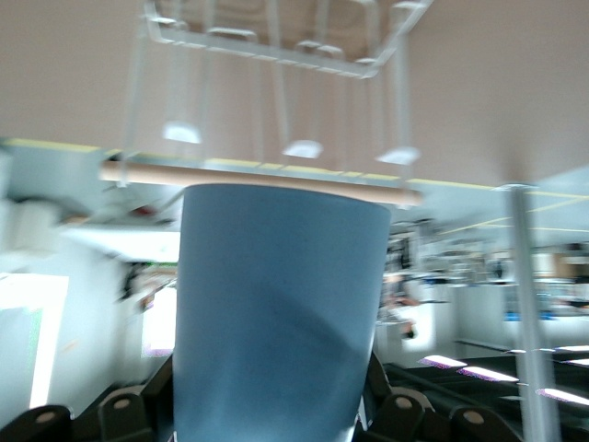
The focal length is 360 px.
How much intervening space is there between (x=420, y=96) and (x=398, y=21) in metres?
0.151

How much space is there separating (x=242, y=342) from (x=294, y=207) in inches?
1.59

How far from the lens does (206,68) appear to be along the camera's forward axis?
402 millimetres

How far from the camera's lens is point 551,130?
55.6 cm

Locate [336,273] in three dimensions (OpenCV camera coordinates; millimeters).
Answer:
(11, 14, 102)

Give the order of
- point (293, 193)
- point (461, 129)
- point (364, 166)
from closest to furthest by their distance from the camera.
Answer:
point (293, 193) → point (461, 129) → point (364, 166)

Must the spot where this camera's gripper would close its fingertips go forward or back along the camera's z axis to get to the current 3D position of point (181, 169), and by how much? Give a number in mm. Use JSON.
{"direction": "forward", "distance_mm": 92}

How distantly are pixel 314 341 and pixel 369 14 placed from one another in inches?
12.55

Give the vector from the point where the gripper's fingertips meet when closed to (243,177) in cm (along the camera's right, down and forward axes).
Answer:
(-3.2, -9.9, 11.4)

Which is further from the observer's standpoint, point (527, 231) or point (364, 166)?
point (527, 231)

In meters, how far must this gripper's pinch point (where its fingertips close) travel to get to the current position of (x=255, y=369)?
0.068

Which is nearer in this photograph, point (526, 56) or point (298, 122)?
point (526, 56)

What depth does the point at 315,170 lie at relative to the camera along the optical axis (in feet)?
2.453

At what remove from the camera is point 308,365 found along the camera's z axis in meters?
0.102

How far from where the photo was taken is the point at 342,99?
0.466 m

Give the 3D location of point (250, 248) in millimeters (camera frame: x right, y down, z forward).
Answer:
(-13, 6, 97)

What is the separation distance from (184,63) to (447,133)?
0.410 meters

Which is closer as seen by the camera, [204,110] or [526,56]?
[526,56]

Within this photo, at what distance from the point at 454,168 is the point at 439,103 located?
0.980 feet

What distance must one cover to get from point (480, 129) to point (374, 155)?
0.181m

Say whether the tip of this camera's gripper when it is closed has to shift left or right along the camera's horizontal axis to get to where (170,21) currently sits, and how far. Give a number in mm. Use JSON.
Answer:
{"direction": "left", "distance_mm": 106}

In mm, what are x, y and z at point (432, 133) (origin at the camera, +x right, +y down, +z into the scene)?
(217, -146, 572)

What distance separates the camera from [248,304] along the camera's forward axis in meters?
0.098

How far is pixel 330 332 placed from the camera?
10.4cm

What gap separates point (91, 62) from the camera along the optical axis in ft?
1.278

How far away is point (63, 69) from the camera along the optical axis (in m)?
0.403

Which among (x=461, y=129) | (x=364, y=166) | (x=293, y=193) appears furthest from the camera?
(x=364, y=166)
